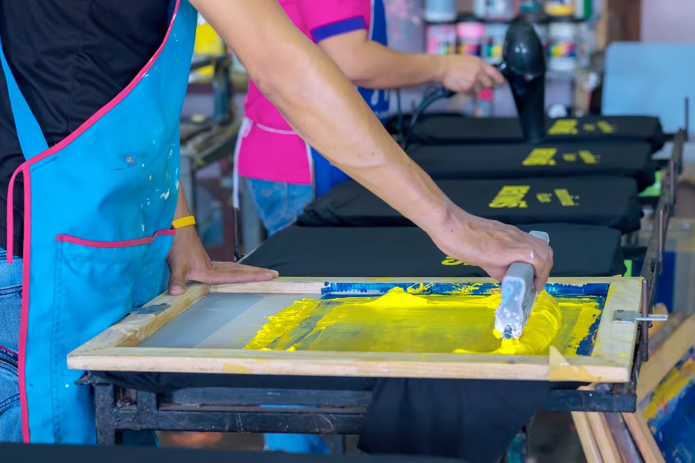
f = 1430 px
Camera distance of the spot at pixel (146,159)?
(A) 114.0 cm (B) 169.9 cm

B

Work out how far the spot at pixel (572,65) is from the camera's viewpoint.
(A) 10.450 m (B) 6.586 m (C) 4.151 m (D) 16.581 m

C

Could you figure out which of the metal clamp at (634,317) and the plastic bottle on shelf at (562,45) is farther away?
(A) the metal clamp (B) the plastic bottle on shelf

B

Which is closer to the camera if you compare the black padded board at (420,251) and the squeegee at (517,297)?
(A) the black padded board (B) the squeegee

B

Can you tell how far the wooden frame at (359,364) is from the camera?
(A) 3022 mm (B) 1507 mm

B

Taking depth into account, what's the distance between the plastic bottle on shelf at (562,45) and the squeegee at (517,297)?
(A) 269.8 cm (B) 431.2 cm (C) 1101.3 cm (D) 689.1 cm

A

